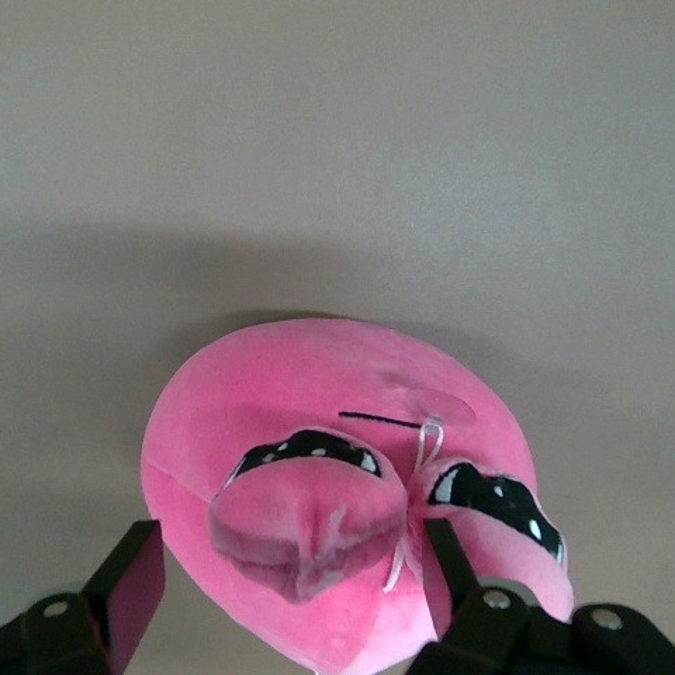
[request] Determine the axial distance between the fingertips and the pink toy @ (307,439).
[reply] 8 mm
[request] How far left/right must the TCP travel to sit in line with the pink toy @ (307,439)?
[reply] 4 mm to the right
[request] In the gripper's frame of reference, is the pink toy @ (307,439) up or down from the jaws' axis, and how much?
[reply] 28 mm up
